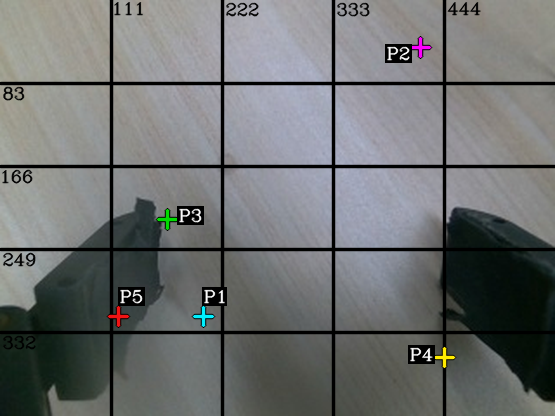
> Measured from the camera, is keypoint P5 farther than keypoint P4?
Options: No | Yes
No
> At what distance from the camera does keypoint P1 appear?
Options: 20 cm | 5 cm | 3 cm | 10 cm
10 cm
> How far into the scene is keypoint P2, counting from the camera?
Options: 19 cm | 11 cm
11 cm
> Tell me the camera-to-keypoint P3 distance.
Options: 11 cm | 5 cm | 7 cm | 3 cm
11 cm
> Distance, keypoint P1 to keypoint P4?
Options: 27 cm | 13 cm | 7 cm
7 cm
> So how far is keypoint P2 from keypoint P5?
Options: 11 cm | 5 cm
11 cm
